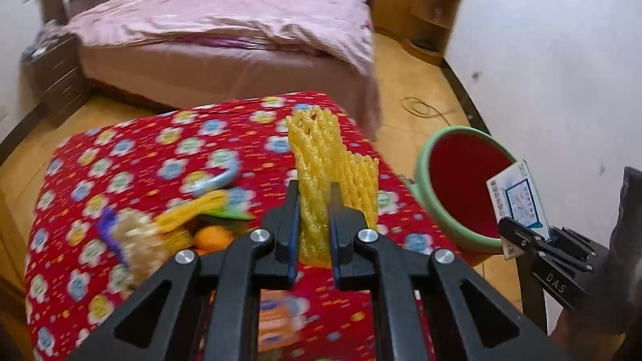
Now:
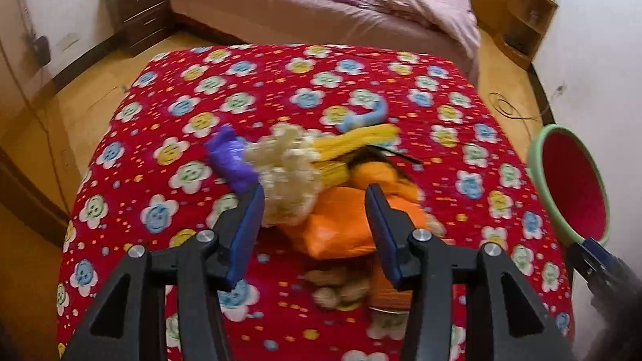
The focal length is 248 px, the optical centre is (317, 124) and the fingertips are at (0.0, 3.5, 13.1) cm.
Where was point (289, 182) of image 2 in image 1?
[137, 255]
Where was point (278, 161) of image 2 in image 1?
[129, 239]
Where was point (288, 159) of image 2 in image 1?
[132, 238]
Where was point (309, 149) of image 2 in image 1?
[149, 226]
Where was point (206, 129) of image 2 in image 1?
[99, 210]
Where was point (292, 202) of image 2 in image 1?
[145, 269]
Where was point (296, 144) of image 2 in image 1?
[137, 224]
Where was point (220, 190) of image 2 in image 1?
[112, 262]
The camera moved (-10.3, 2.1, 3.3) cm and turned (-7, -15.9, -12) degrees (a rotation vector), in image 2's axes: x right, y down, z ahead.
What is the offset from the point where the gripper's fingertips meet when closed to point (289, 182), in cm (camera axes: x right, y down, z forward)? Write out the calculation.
Match in image 1: (137, 255)
Lens distortion: too large to triangulate
Depth by eye: about 16.1 cm
Right of the camera = (x - centre x) * depth / focal length = (289 - 317) * 16.1 / 248 = -1.8 cm
Down from the camera = (y - centre y) * depth / focal length = (182 - 124) * 16.1 / 248 = 3.8 cm
From the fingertips = (right, down, depth) - fingertips = (-1.8, 3.8, 16.1) - (0.0, 3.5, 13.1) = (-1.8, 0.3, 3.0) cm
Would closing now pinch that exact spot? no
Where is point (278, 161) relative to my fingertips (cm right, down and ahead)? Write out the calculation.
Match in image 1: (129, 239)
Lens distortion: too large to triangulate
Depth by eye: about 16.8 cm
Right of the camera = (x - centre x) * depth / focal length = (278 - 317) * 16.8 / 248 = -2.6 cm
Down from the camera = (y - centre y) * depth / focal length = (161 - 124) * 16.8 / 248 = 2.5 cm
From the fingertips = (right, down, depth) - fingertips = (-2.6, 2.5, 16.8) - (0.0, 3.5, 13.1) = (-2.6, -1.0, 3.7) cm
Would closing now pinch that exact spot? no
